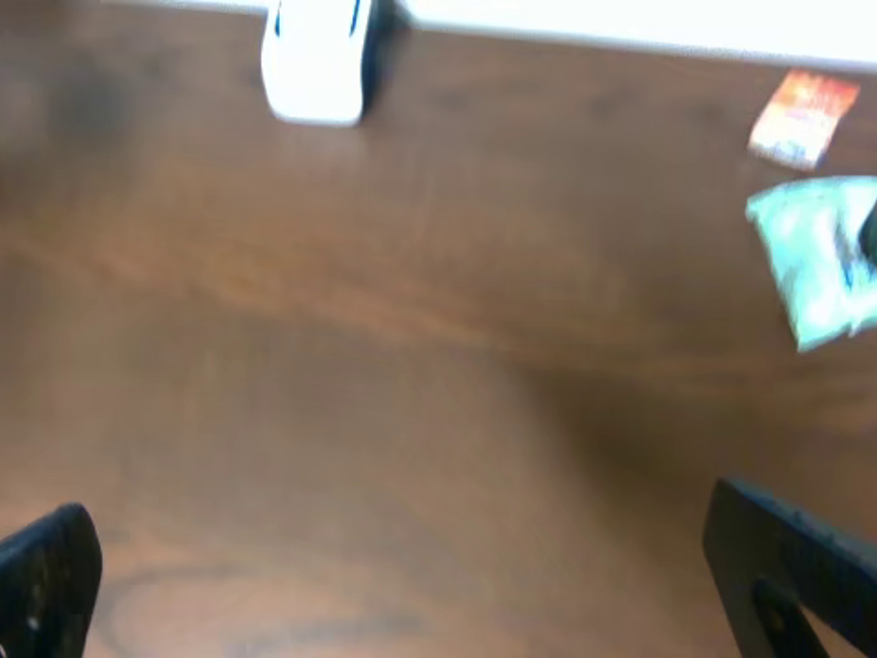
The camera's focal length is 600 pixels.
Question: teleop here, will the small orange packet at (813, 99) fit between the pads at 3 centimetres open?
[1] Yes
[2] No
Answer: [2] No

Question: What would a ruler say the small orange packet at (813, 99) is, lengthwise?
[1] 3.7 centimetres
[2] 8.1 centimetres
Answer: [2] 8.1 centimetres

